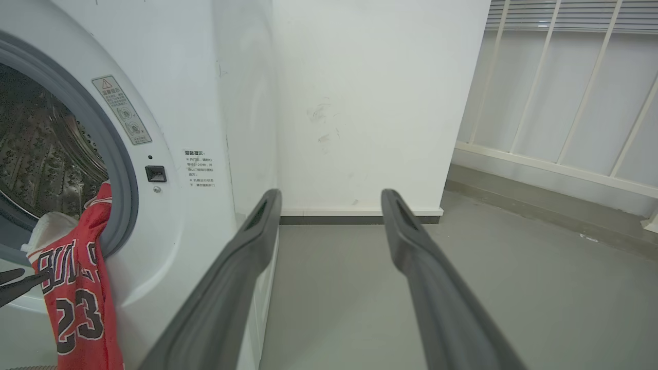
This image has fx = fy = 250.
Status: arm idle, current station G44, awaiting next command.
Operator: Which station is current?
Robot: Station G44
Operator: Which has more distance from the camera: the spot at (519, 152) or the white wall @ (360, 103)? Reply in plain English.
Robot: The spot at (519, 152) sits farther back.
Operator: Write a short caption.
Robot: A robot's gripper camera views a laundry area with clothing hanging out of an open machine.
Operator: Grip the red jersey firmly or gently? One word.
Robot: Gently
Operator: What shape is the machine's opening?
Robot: The machine's opening is round.
